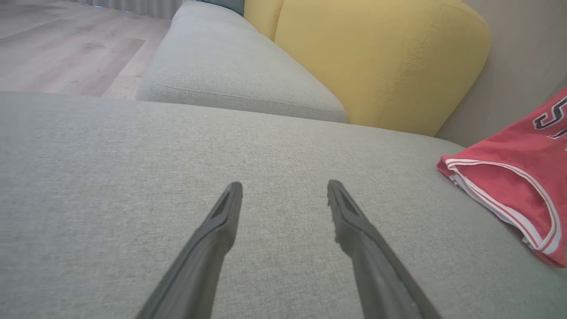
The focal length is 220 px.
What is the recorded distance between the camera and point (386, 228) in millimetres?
213

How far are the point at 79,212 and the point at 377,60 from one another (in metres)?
0.715

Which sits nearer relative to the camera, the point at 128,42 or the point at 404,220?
the point at 404,220

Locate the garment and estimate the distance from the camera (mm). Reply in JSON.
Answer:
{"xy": [518, 195], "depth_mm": 295}

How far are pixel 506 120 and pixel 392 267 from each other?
0.803 metres

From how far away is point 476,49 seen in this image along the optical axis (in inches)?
21.68

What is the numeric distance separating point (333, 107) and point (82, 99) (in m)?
0.554

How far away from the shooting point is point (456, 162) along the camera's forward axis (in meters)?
0.325

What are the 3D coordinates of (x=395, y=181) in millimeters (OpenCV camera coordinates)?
(148, 17, 284)

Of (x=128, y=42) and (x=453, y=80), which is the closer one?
(x=453, y=80)

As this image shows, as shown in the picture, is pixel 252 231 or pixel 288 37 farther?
pixel 288 37

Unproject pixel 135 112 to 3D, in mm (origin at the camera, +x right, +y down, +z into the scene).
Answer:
(-193, -74, 277)

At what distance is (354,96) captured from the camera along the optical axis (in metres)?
0.699

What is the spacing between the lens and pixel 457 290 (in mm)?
182

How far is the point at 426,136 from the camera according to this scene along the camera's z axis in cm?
54.6

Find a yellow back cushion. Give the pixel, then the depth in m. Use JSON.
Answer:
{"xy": [376, 57], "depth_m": 0.616}

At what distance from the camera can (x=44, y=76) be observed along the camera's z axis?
3.186ft

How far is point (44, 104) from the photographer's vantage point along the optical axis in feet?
0.810

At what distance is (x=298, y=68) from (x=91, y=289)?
2.693 feet
